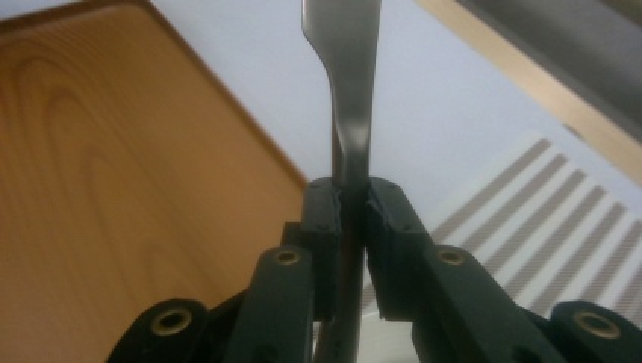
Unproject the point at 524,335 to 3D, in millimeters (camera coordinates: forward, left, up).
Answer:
(47, -29, -22)

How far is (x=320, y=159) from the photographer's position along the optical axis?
297mm

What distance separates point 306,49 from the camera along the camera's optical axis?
0.36 metres

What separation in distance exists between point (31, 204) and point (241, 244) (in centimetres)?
15.3

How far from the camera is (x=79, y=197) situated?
0.799 ft

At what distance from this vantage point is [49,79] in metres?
0.29

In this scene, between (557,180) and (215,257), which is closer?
(215,257)

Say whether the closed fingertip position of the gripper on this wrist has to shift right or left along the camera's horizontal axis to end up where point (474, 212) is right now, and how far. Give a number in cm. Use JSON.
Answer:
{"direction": "right", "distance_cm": 13.0}

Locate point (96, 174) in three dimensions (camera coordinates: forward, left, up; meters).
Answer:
(0.254, 0.174, 0.005)

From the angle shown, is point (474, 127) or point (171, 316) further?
point (474, 127)

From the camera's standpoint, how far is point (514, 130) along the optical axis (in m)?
0.35

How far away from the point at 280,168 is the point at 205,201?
0.07 metres

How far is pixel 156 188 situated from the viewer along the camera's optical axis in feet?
0.84

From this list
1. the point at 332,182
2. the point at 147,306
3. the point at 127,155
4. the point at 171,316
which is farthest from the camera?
the point at 127,155

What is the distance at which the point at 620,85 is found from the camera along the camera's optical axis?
1.52 m

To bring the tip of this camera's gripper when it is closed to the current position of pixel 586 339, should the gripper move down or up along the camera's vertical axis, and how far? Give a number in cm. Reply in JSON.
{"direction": "down", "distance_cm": 1.7}

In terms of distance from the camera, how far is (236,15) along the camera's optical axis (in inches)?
14.68

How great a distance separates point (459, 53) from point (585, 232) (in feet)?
0.79

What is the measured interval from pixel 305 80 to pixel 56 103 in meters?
0.22

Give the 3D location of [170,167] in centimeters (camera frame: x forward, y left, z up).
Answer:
(26.7, 12.2, 1.1)

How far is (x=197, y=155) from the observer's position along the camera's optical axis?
0.28 m

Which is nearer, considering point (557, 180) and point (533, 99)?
point (557, 180)

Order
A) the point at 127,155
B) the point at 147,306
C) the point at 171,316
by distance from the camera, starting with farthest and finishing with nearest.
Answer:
the point at 127,155, the point at 147,306, the point at 171,316

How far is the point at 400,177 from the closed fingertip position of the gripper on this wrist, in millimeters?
199

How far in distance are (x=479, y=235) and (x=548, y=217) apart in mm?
80

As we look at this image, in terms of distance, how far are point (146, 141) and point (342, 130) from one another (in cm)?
24.6

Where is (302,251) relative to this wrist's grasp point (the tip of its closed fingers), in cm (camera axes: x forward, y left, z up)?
(-4.5, 1.3, -0.8)
